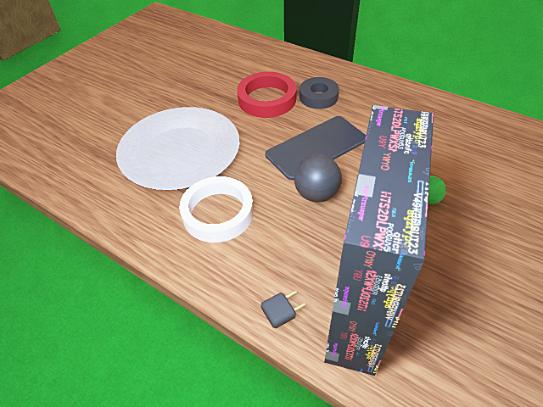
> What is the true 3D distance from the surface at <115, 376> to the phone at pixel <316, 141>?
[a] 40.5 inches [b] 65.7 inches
a
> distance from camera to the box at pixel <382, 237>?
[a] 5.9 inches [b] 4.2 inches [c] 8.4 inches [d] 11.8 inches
d
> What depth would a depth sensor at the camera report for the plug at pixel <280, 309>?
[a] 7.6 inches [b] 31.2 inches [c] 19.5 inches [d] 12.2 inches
c
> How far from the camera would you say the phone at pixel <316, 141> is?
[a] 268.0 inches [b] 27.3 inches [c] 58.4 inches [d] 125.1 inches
b
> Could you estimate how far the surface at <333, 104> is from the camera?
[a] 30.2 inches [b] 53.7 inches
a
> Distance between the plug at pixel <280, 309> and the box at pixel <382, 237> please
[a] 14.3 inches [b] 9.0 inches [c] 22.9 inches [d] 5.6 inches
b
